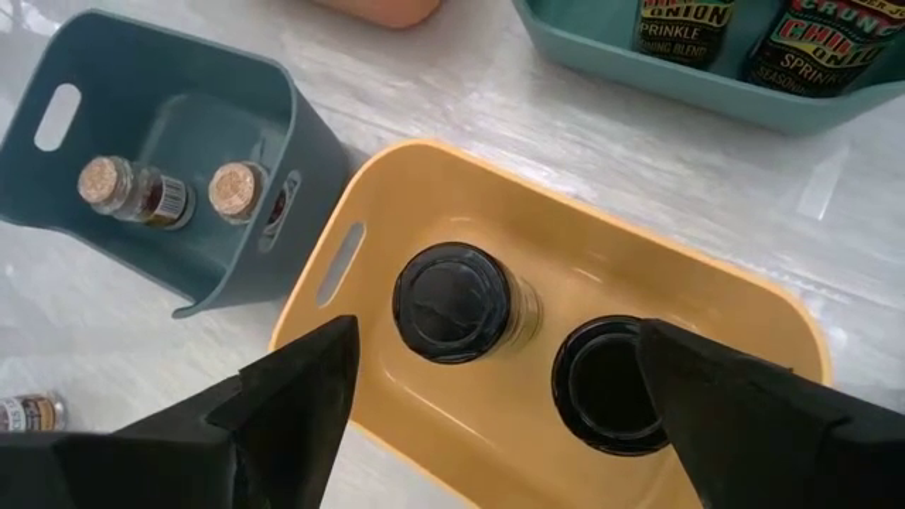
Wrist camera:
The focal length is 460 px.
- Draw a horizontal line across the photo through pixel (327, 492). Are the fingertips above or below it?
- above
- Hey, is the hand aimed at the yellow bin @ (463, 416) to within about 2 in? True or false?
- false
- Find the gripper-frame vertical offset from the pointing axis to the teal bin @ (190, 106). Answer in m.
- 0.040 m up
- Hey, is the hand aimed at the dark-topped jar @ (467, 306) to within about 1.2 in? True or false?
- true
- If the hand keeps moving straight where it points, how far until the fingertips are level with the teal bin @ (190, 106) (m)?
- 0.271 m
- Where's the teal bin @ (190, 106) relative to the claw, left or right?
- left
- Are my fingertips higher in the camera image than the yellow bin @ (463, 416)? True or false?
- true
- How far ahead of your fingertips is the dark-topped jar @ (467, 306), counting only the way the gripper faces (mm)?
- 47 mm
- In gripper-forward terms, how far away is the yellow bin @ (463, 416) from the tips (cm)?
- 11.1 cm
